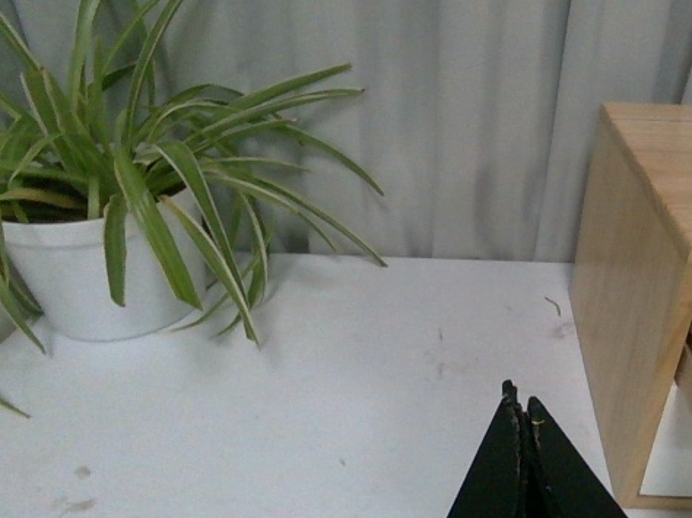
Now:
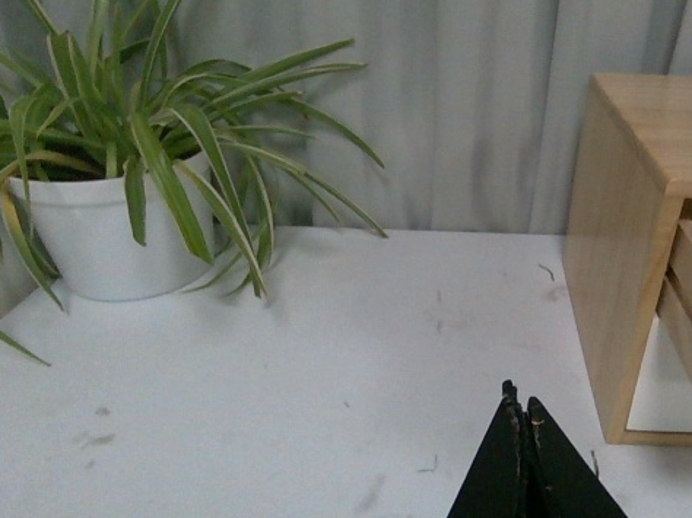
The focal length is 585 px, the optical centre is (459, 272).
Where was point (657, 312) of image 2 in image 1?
[676, 380]
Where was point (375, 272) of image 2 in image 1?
[374, 306]
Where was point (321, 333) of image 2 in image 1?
[317, 377]
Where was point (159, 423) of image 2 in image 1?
[143, 484]
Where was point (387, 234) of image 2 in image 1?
[386, 262]
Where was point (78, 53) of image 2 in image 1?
[56, 88]
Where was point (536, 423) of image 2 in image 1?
on the gripper
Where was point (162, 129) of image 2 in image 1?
[146, 166]
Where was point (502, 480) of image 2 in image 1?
on the gripper
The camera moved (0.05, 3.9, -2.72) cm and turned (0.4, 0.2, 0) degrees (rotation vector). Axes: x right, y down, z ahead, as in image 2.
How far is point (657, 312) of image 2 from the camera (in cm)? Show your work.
In image 1: (676, 380)
Lens distortion: small
With the camera's turn undone = (676, 380) rotated by (-0.4, -0.2, 0) degrees = (674, 384)
Shift in y = 384 - 312 = 72 px
Pixels from centre = 384 - 272 = 112 px
Depth = (focal length × move down - pixels from centre × move ahead) / shift = (585 × 3.9 - 112 × (-2.72)) / 72 = (2281.5 - (-304.64)) / 72 = 2586.14 / 72 = 35.9 cm
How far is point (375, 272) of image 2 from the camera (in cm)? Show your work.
In image 1: (374, 306)
Lens distortion: small
With the camera's turn undone = (374, 306) rotated by (-0.4, -0.2, 0) degrees = (372, 310)
Shift in y = 310 - 272 = 38 px
Pixels from centre = 310 - 272 = 38 px
Depth = (focal length × move down - pixels from centre × move ahead) / shift = (585 × 3.9 - 38 × (-2.72)) / 38 = (2281.5 - (-103.36)) / 38 = 2384.86 / 38 = 62.8 cm
